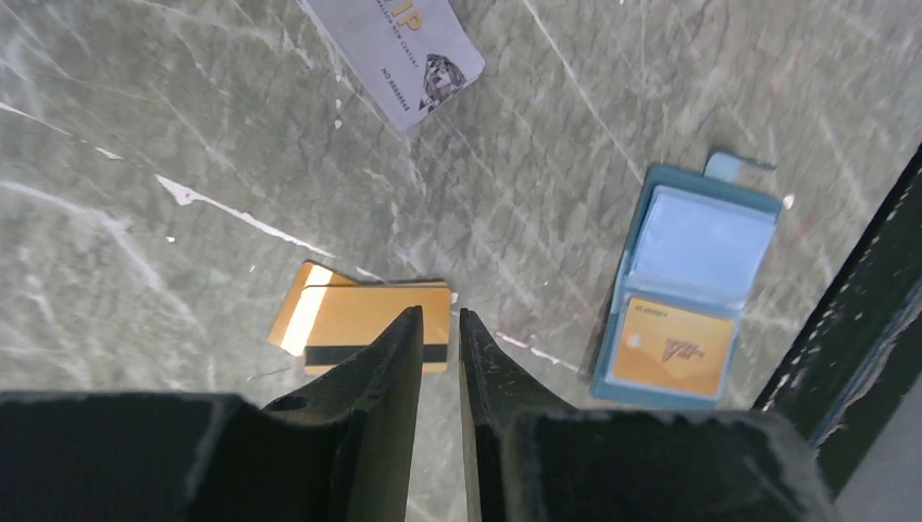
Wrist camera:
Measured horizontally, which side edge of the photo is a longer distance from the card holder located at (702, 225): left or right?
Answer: Left
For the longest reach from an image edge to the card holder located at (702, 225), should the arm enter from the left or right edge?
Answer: Left
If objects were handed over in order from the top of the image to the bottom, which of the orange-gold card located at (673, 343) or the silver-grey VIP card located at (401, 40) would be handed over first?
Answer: The silver-grey VIP card
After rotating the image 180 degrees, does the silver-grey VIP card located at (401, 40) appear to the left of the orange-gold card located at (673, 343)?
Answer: No
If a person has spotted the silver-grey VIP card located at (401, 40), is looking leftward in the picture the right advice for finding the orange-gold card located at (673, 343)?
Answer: No
